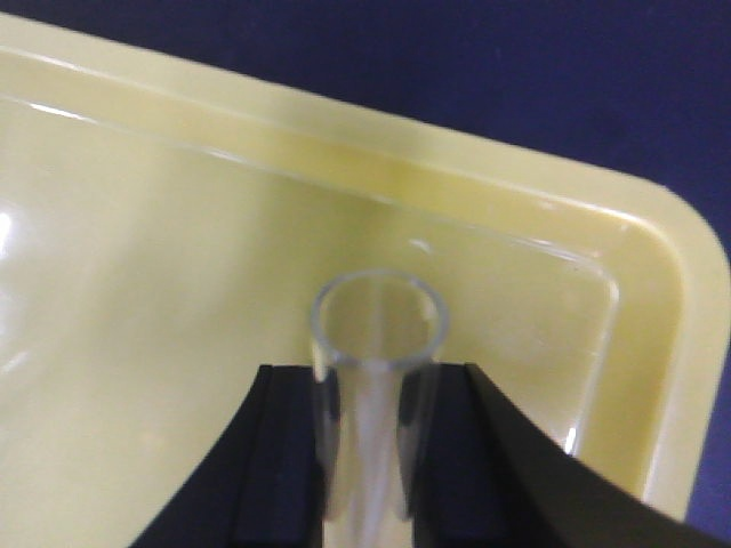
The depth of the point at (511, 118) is 21.3cm.
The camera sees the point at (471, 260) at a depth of 20.9cm.
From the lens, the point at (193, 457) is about 21.4cm away.
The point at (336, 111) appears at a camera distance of 19.8cm.
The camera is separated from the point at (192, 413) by 21.7cm.
